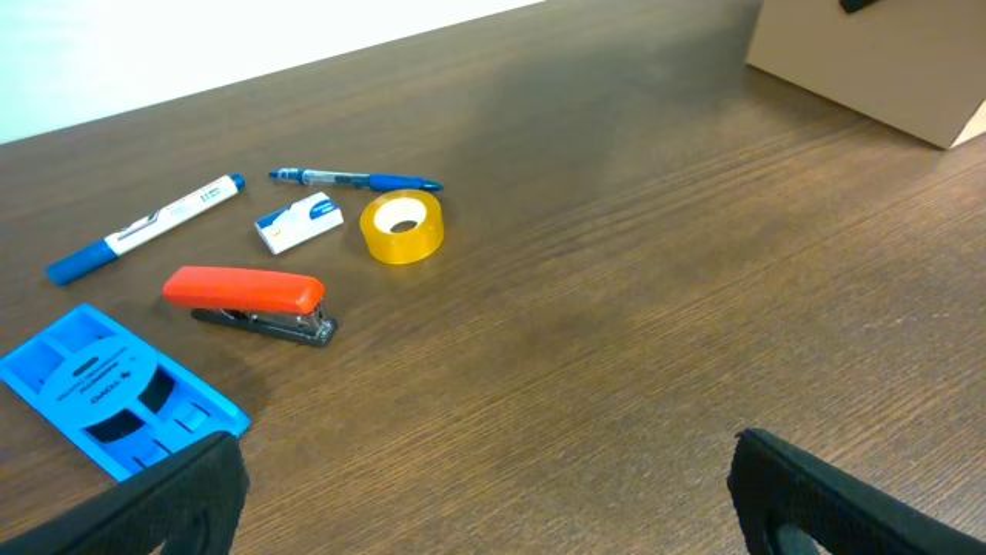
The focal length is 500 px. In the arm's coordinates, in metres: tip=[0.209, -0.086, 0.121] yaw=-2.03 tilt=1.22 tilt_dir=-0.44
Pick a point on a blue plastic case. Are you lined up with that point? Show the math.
Blue plastic case: pixel (125, 401)
Going straight down, the gripper lands: below the image
Gap right in the image ≈ -0.181 m
Gap up in the image ≈ 0.079 m
Image right, in the arm's axes = (cos(yaw), sin(yaw)) = (cos(-2.03), sin(-2.03)) = (-0.443, -0.896)
Image up, in the arm's axes = (-sin(yaw), cos(yaw)) = (0.896, -0.443)
Move = gap right × image right + gap up × image up = -0.181 × (-0.443, -0.896) + 0.079 × (0.896, -0.443) = (0.151, 0.127) m
Goal = tip + move = (0.209, -0.086) + (0.151, 0.127) = (0.360, 0.041) m
Distance to move = √(0.151² + 0.127²) = 0.197 m
Lined up (within 0.02 m)? 0.197 ≥ 0.02, so no
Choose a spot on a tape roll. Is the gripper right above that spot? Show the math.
Tape roll: pixel (402, 225)
Going straight down, the gripper lands: below the image
Gap right in the image ≈ -0.067 m
Gap up in the image ≈ 0.211 m
Image right, in the arm's axes = (cos(yaw), sin(yaw)) = (cos(-2.03), sin(-2.03)) = (-0.443, -0.896)
Image up, in the arm's axes = (-sin(yaw), cos(yaw)) = (0.896, -0.443)
Move = gap right × image right + gap up × image up = -0.067 × (-0.443, -0.896) + 0.211 × (0.896, -0.443) = (0.219, -0.033) m
Goal = tip + move = (0.209, -0.086) + (0.219, -0.033) = (0.428, -0.119) m
Distance to move = √(0.219² + (-0.033)²) = 0.221 m
Lined up (within 0.02 m)? 0.221 ≥ 0.02, so no
